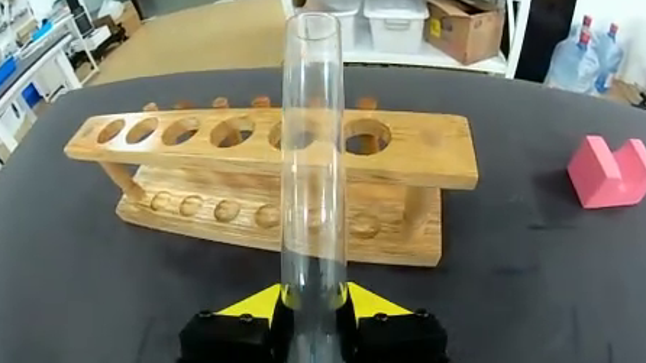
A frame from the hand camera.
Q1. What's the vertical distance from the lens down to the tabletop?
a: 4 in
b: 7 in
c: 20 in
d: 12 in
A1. b

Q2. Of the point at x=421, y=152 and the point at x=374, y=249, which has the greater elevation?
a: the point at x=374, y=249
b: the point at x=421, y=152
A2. b

